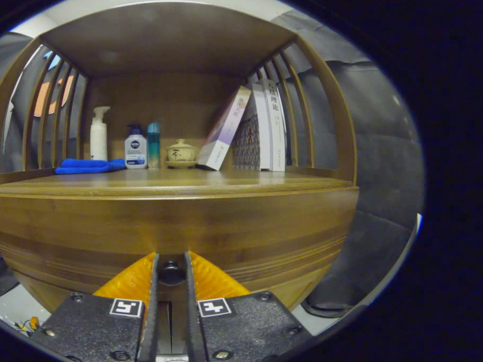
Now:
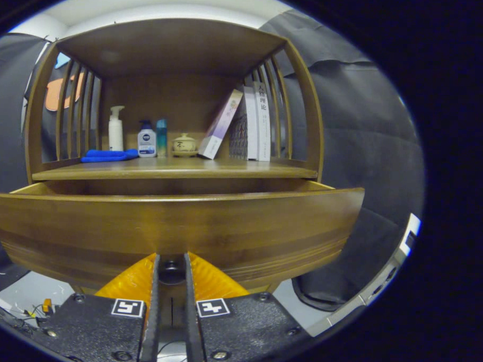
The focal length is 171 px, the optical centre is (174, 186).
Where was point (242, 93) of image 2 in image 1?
[250, 90]
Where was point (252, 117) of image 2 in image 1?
[263, 119]
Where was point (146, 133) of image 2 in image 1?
[134, 139]
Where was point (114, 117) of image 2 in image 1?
[98, 120]
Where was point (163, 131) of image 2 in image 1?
[155, 137]
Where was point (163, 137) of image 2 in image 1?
[155, 144]
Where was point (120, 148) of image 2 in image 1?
[103, 157]
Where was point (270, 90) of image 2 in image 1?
[282, 88]
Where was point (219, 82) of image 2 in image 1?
[219, 82]
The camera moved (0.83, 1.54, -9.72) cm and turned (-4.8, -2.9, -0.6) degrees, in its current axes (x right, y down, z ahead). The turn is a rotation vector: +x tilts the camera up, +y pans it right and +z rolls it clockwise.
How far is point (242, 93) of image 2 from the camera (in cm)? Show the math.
In image 1: (250, 90)
Lens distortion: too large to triangulate
Depth ≈ 36.9 cm
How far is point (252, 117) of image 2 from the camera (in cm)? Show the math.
In image 1: (263, 119)
Lens distortion: too large to triangulate
Depth ≈ 38.1 cm
